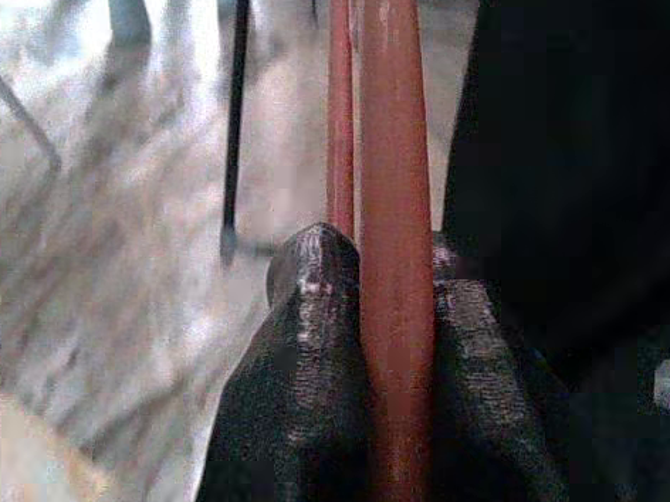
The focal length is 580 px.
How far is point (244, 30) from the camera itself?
2.262 feet

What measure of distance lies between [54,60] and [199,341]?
2.295 feet

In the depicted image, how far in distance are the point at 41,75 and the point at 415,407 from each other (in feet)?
4.05

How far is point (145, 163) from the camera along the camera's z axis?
1.00 m

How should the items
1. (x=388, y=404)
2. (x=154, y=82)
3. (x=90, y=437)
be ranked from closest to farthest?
(x=388, y=404)
(x=90, y=437)
(x=154, y=82)

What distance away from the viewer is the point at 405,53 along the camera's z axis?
0.07m

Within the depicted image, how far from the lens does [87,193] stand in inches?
37.28

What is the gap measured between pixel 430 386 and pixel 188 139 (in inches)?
40.83

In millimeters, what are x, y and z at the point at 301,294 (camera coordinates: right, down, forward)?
(-4, 5, 69)

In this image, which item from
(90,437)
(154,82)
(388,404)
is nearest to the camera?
(388,404)

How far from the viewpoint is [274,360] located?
0.202 feet

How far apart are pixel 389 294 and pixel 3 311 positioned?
893 mm

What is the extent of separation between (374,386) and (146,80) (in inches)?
46.22

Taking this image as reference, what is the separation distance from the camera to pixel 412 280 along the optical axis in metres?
0.07

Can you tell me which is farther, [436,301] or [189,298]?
[189,298]

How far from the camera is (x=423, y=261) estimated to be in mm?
67

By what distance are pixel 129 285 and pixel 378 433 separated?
852 mm

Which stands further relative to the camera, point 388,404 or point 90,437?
point 90,437

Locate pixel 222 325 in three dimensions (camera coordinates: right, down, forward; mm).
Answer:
(-163, 108, 837)

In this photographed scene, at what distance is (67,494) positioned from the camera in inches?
27.20

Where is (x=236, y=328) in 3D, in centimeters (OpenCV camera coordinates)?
(-14.3, 11.1, 83.6)

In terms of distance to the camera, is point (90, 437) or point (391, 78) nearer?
point (391, 78)

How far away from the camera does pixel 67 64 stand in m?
1.12
